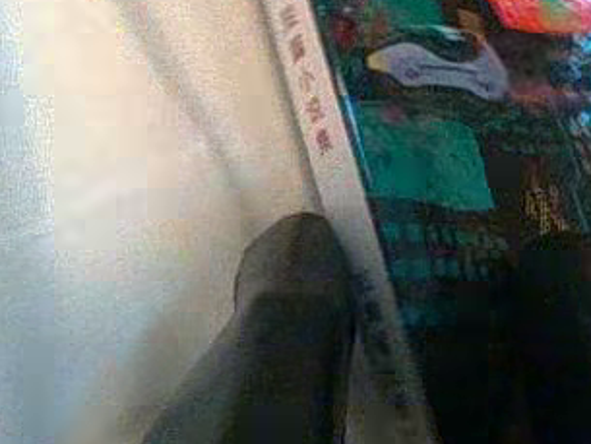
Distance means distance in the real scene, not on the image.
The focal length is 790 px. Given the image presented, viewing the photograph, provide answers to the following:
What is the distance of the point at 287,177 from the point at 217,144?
1.0 cm

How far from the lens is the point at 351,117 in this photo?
98 mm

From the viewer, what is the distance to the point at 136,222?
10.2 cm

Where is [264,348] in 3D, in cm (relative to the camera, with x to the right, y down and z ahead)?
(-0.3, 1.1, 7.0)

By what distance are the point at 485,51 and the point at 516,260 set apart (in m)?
0.03

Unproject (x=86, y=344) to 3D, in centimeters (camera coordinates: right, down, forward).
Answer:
(-2.5, 1.5, 9.7)

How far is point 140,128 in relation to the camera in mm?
105

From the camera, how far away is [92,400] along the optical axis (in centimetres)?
9.5

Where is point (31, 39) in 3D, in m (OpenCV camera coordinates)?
(-0.035, -0.024, 0.106)

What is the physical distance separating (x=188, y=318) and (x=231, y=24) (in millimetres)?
41

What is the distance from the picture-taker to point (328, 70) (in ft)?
0.32

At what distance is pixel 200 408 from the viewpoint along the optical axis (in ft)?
0.22

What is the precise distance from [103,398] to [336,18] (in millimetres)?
55

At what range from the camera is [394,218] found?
96 mm

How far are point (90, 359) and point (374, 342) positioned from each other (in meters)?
0.03

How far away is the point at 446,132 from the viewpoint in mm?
100

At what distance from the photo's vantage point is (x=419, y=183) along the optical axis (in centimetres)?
9.8

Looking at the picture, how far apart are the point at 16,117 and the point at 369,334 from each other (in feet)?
0.17
